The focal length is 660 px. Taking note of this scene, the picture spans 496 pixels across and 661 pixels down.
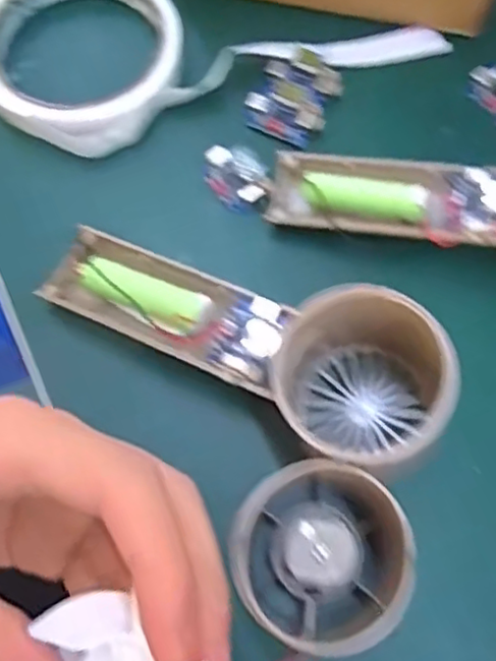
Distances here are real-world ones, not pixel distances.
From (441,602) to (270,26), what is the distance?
0.869 ft

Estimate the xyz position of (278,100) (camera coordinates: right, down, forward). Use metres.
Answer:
(0.014, -0.108, 0.298)

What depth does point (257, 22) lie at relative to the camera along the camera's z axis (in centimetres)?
31.9

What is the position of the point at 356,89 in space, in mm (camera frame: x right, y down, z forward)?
(53, -118, 310)

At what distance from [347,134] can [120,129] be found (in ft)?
0.34

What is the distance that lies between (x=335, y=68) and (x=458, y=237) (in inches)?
4.33

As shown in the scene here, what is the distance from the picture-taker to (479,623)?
24.1 centimetres

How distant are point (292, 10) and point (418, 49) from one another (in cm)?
6.6

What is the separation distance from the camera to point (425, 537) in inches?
9.77

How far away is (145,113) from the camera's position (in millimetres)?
296

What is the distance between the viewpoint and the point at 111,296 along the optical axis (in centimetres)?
26.6

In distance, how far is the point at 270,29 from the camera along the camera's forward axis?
1.028ft

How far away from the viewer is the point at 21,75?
31.4 cm

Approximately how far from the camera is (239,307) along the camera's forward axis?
0.830 feet

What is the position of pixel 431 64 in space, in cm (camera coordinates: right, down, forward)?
(9.2, -13.4, 31.4)

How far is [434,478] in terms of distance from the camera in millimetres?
254
